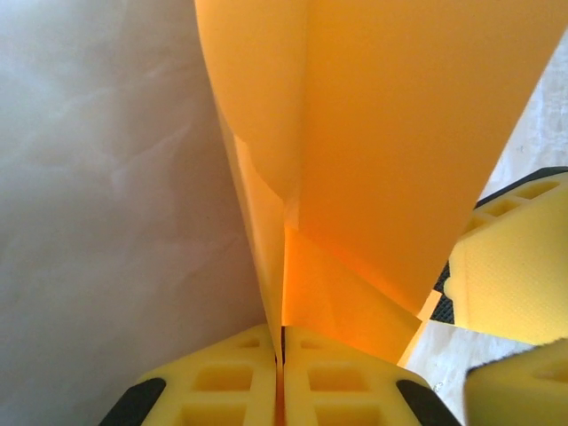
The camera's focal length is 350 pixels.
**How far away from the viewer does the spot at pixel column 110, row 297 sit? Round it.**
Estimated at 3 inches.

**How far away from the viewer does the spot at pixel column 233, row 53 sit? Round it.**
Estimated at 3 inches.

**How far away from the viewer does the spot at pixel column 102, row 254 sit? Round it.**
Estimated at 3 inches.

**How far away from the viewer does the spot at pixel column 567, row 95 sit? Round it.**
Estimated at 10 inches.

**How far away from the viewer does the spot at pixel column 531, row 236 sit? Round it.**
Estimated at 4 inches.

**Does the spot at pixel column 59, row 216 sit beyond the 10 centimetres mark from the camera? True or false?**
False.

